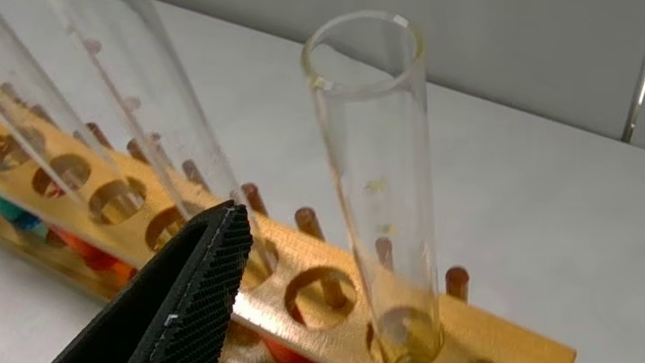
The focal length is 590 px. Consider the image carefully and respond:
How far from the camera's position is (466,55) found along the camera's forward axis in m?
0.348

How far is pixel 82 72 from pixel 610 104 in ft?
1.166

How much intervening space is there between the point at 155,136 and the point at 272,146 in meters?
0.215

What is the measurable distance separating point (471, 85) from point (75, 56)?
290mm

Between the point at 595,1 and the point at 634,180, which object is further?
the point at 634,180

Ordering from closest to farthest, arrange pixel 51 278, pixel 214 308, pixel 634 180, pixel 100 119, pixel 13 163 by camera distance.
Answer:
pixel 214 308 < pixel 13 163 < pixel 634 180 < pixel 51 278 < pixel 100 119

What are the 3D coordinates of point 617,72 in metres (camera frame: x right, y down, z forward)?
(0.154, -0.058, 0.291)

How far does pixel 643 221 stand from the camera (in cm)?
27.6

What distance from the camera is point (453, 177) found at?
32.0 centimetres

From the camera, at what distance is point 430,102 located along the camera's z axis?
367mm

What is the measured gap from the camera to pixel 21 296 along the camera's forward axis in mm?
317

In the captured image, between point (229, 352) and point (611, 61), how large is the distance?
0.773 feet

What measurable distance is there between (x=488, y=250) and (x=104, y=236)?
171 millimetres

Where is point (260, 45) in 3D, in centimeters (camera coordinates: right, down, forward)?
(-4.1, -9.6, 44.0)

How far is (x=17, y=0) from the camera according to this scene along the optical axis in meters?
0.544

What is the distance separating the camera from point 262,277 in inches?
7.52

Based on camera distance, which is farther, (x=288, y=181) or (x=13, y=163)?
(x=288, y=181)

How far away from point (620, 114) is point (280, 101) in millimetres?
208

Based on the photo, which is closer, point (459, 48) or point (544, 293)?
point (544, 293)

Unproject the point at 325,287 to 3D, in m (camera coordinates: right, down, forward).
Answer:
(0.001, 0.034, 0.189)

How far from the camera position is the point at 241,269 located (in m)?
0.123

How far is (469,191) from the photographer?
31.0cm

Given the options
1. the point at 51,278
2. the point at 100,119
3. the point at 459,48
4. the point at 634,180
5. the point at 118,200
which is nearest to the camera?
the point at 118,200
